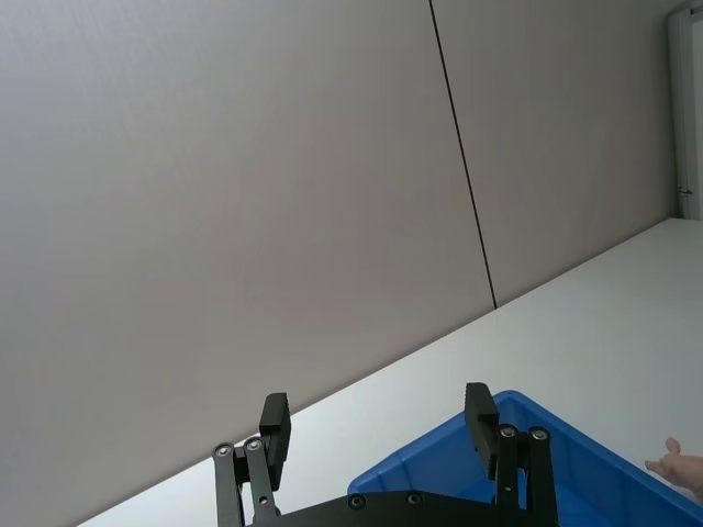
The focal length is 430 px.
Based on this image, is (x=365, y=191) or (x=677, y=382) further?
(x=365, y=191)

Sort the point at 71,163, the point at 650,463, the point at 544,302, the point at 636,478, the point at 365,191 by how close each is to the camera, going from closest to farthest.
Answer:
the point at 636,478
the point at 650,463
the point at 71,163
the point at 365,191
the point at 544,302

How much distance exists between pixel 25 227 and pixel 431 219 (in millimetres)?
473

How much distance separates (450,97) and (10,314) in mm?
575

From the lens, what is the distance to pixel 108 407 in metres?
0.486

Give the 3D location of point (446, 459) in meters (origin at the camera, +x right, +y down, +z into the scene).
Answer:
(0.078, 0.169, 0.358)

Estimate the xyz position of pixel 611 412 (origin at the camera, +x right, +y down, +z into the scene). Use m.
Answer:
(0.256, 0.155, 0.426)

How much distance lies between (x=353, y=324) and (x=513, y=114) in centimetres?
38.1

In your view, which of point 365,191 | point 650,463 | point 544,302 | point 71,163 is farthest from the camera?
point 544,302

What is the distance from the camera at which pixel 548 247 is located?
2.304 ft

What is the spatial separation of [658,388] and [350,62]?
1.620 feet

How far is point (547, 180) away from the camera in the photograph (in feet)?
2.215

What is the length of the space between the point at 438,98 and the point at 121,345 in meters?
0.496

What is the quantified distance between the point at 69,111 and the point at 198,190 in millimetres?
142

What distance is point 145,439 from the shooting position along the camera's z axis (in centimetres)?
50.7

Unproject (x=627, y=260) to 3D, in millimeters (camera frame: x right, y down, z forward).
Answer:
(444, 7, 693)

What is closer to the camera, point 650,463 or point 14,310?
point 650,463

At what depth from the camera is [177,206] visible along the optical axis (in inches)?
18.86

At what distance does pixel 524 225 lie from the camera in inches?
26.55

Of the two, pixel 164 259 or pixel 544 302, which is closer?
pixel 164 259

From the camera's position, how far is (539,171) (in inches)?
26.22

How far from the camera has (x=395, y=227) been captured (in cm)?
58.8

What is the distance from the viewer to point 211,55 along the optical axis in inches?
18.33
